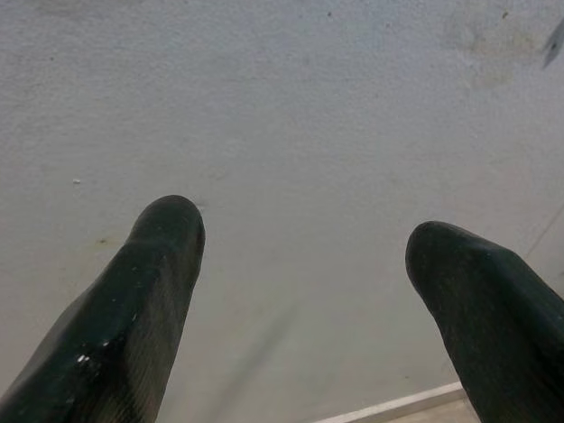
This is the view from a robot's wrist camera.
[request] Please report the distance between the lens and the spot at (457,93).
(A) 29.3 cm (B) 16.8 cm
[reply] (A) 29.3 cm
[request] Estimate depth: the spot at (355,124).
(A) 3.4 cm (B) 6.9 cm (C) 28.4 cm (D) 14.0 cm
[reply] (C) 28.4 cm
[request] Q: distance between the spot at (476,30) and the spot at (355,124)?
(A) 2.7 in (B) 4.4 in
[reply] (B) 4.4 in
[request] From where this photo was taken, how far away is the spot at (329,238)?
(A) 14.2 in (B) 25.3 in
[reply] (A) 14.2 in
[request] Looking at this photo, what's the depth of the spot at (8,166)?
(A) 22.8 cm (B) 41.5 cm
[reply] (A) 22.8 cm
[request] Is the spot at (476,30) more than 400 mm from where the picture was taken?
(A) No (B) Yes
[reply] (A) No
